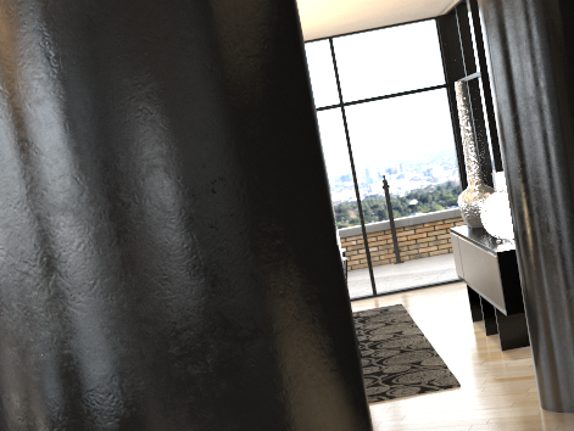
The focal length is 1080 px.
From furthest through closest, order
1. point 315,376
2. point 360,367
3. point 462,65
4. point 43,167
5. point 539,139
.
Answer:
1. point 462,65
2. point 539,139
3. point 360,367
4. point 315,376
5. point 43,167

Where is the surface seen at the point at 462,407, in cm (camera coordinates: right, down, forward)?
(104, 114, 628)

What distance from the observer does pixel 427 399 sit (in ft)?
21.7

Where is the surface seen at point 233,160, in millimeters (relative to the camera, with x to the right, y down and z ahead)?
(-108, -111, 2204)

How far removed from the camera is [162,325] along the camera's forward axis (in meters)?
2.13

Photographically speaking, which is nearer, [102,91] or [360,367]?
[102,91]

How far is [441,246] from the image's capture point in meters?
11.3

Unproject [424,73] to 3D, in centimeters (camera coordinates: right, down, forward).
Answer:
(142, -145, 1123)

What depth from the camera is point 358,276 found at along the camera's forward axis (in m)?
11.4

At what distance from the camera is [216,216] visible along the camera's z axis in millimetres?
2177

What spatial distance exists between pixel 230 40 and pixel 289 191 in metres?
0.33

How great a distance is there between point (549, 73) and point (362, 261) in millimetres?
5931

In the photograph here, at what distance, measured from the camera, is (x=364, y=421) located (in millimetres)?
2442

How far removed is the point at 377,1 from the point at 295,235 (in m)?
7.06

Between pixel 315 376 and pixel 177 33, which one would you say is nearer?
pixel 177 33

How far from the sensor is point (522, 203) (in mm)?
5762

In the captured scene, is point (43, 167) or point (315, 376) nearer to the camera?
point (43, 167)

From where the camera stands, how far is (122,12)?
2112mm

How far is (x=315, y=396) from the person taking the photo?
2292 mm

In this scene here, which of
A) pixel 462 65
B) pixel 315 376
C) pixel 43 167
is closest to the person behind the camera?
pixel 43 167

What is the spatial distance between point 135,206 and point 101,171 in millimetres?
93

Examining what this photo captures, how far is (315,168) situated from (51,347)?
69 centimetres

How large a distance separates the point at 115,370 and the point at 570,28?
412cm
